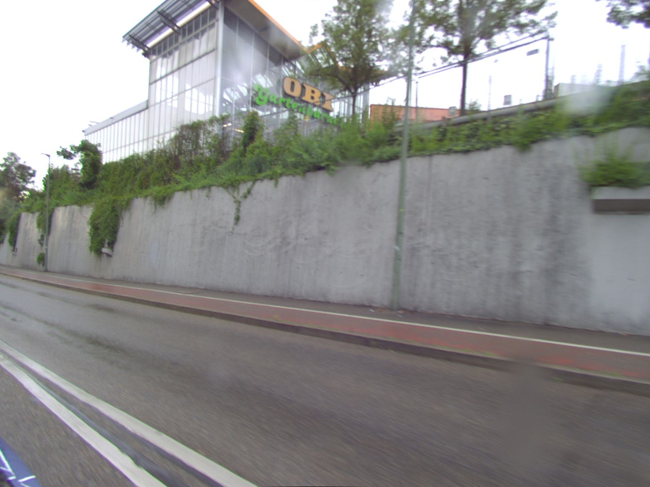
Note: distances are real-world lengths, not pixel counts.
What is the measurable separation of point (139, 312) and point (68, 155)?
18.9 meters

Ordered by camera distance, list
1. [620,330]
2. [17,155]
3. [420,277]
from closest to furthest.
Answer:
[620,330] → [420,277] → [17,155]

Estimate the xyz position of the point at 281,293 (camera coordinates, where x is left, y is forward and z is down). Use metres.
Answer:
(1.26, 11.61, 1.39)

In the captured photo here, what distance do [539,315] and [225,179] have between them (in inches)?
412

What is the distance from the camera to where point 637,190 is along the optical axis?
639 cm

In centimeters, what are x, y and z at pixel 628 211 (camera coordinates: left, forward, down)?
(-486, 663, -50)

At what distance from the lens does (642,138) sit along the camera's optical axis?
6.60 m

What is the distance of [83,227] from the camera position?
78.7 ft

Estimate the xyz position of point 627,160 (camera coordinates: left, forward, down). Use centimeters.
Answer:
(-482, 660, -129)

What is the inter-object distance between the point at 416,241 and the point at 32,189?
50258 mm

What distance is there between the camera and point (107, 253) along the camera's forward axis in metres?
20.0

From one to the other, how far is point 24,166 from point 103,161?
1109 inches

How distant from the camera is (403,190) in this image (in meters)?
9.31

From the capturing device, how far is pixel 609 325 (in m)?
6.57

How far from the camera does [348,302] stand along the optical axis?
9.94 metres

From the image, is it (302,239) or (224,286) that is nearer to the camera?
(302,239)

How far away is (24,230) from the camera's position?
125ft

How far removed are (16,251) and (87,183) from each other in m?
22.1

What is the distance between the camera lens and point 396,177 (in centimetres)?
948

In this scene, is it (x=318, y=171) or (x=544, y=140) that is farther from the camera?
(x=318, y=171)

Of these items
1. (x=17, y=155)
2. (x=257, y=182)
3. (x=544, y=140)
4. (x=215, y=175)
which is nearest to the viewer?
(x=544, y=140)

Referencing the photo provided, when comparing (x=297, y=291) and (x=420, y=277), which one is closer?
(x=420, y=277)

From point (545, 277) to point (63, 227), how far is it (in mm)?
29521
